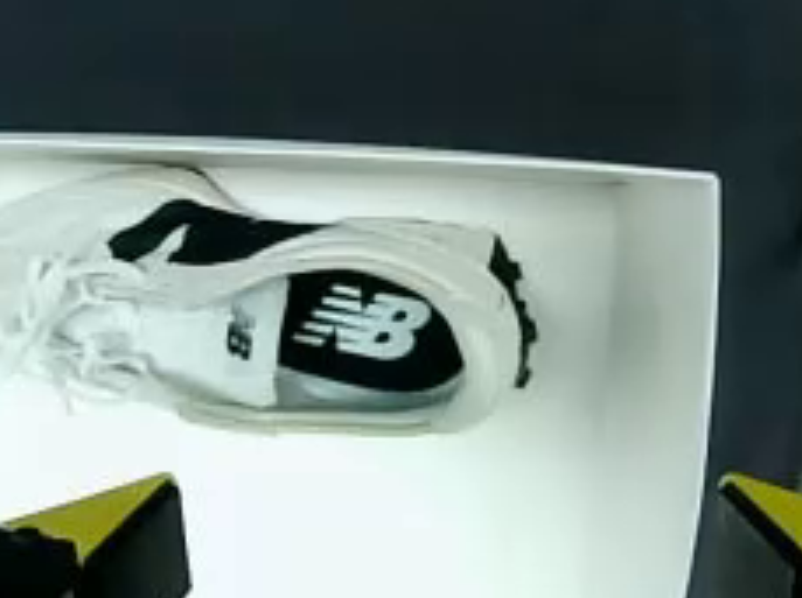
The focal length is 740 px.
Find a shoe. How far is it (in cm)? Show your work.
Position in the image: (127, 281)
Edges: (218, 426), (260, 217)
Apparent size = sqrt((260 - 218)^2 + (426 - 217)^2) = 213 px
Real size: about 9.0 cm
Depth = focal length * real size / apparent size = 740 * 9.0 / 213 = 31.3 cm
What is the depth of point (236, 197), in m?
0.37
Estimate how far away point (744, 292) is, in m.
0.36
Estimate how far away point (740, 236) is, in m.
0.36
